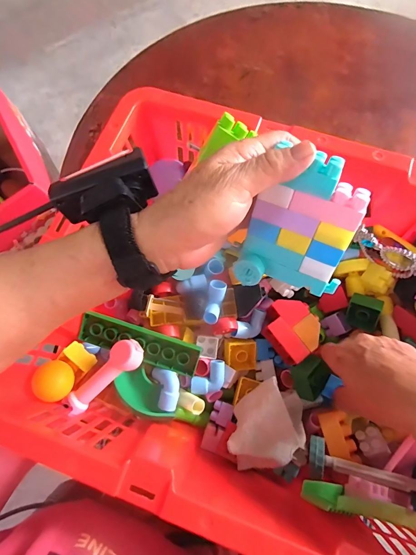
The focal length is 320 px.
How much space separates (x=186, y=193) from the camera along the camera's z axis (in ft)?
0.64

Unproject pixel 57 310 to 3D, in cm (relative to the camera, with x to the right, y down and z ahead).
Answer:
(-10.4, 2.3, 21.9)

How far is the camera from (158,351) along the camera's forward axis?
324mm

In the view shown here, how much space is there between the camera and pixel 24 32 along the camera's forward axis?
4.434 feet

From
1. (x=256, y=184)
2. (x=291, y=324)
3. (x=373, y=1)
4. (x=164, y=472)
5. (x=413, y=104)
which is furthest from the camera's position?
(x=373, y=1)

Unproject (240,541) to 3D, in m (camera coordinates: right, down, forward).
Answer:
(0.022, 0.178, 0.212)

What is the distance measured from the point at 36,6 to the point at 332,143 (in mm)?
1691

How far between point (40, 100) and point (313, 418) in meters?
1.39

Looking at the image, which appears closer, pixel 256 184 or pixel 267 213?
pixel 256 184

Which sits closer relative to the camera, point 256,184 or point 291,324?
point 256,184

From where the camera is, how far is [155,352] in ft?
1.06

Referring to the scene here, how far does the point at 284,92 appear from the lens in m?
0.54

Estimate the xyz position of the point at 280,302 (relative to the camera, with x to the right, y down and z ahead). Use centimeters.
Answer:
(7.9, 2.7, 34.2)

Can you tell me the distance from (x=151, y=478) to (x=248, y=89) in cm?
57.3

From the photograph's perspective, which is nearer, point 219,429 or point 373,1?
point 219,429

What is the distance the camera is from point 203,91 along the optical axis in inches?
21.16

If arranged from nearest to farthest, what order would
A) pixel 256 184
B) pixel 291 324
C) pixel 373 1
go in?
pixel 256 184 < pixel 291 324 < pixel 373 1

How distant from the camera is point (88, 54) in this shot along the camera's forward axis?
4.184ft

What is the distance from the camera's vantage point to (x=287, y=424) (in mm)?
298

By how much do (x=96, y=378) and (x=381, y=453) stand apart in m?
0.29

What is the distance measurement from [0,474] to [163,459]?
19.5 cm

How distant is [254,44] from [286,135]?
18.20 inches

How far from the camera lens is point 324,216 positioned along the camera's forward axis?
0.22 metres
